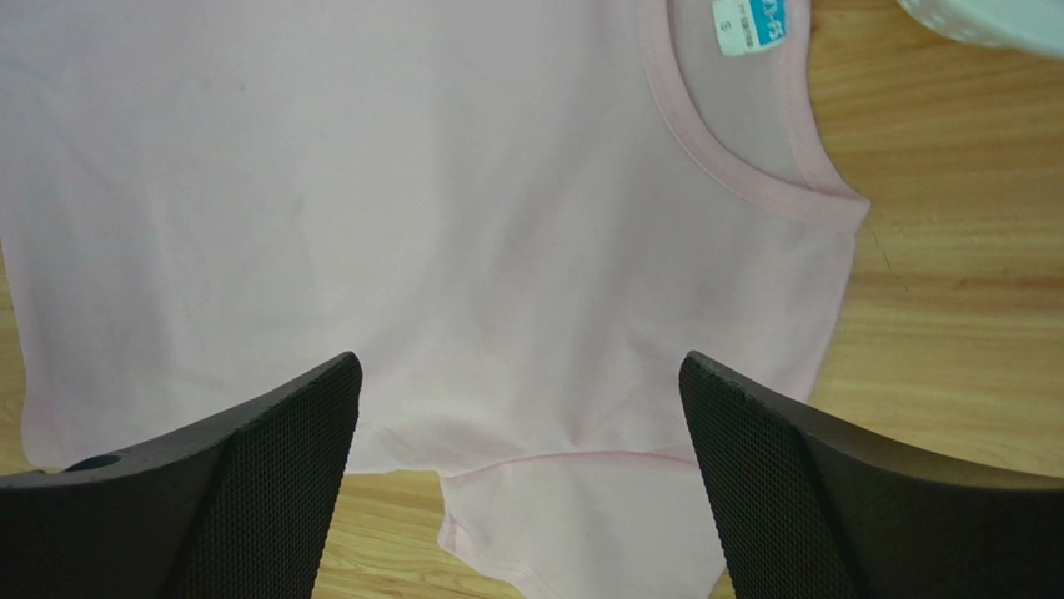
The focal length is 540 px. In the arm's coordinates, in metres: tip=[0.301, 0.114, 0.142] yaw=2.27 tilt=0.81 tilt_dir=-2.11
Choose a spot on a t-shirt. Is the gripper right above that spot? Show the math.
T-shirt: at (503, 194)
Spot straight below the gripper: (610, 298)
Gap right in the image ≈ -0.058 m
Gap up in the image ≈ 0.055 m
Image right, in the arm's axes = (cos(yaw), sin(yaw)) = (cos(2.27), sin(2.27)) = (-0.644, 0.765)
Image up, in the arm's axes = (-sin(yaw), cos(yaw)) = (-0.765, -0.644)
Move = gap right * image right + gap up * image up = -0.058 * (-0.644, 0.765) + 0.055 * (-0.765, -0.644) = (-0.005, -0.080) m
Target = tip + move = (0.301, 0.114) + (-0.005, -0.080) = (0.296, 0.034) m
Length of the move = sqrt((-0.005)^2 + (-0.080)^2) = 0.080 m
Lined up (within 0.02 m)? 0.080 >= 0.02, so no
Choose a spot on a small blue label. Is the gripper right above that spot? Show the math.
Small blue label: at (773, 30)
Spot straight below the gripper: (610, 298)
Gap right in the image ≈ 0.072 m
Gap up in the image ≈ 0.124 m
Image right, in the arm's axes = (cos(yaw), sin(yaw)) = (cos(2.27), sin(2.27)) = (-0.644, 0.765)
Image up, in the arm's axes = (-sin(yaw), cos(yaw)) = (-0.765, -0.644)
Move = gap right * image right + gap up * image up = 0.072 * (-0.644, 0.765) + 0.124 * (-0.765, -0.644) = (-0.141, -0.025) m
Target = tip + move = (0.301, 0.114) + (-0.141, -0.025) = (0.160, 0.089) m
Length of the move = sqrt((-0.141)^2 + (-0.025)^2) = 0.143 m
Lined up (within 0.02 m)? 0.143 >= 0.02, so no
